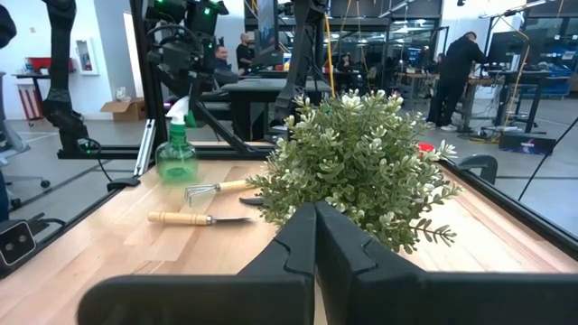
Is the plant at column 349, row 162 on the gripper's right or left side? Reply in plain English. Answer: The plant at column 349, row 162 is positioned to the gripper's right.
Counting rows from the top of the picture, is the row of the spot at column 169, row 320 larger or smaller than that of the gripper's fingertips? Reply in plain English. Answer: The row number is larger for the spot at column 169, row 320.
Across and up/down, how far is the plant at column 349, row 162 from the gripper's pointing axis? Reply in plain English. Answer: The alignment correction needed for the plant at column 349, row 162 in the gripper frame is 4 cm right and 3 cm down.
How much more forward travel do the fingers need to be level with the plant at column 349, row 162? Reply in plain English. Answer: The approach-axis offset between the TCP and the plant at column 349, row 162 is 13 cm.
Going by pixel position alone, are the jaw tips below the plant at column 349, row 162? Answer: Yes.
